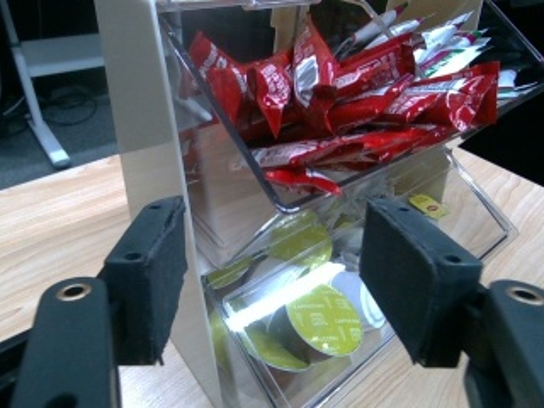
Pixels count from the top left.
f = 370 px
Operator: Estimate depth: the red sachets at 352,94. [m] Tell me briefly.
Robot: The z-distance from the camera to the red sachets at 352,94 is 0.159 meters.
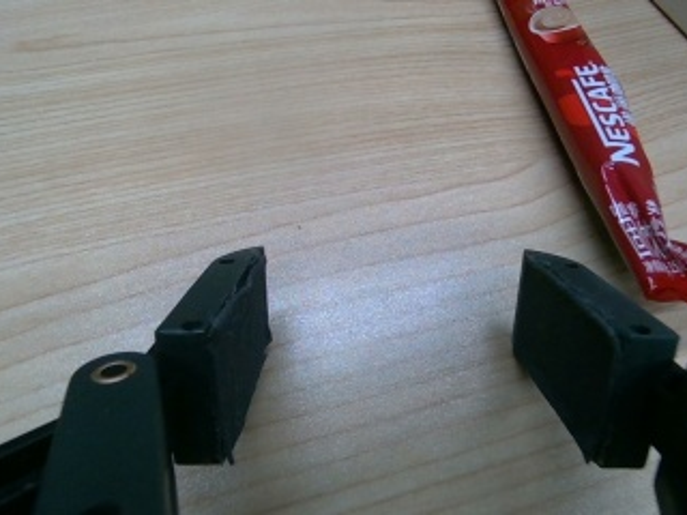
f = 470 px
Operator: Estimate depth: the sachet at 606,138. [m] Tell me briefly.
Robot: The z-distance from the camera to the sachet at 606,138 is 0.117 meters.
